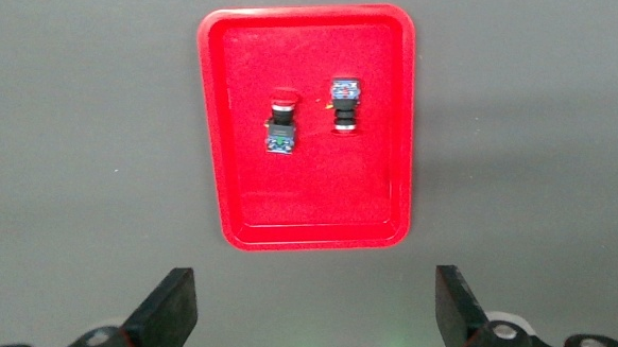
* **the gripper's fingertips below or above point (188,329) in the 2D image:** Above.
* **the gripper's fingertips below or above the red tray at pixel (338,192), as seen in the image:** Below.
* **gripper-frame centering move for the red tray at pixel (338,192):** Right 0.1 inches, down 2.1 inches.
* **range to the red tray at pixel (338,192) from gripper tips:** 16.7 inches.
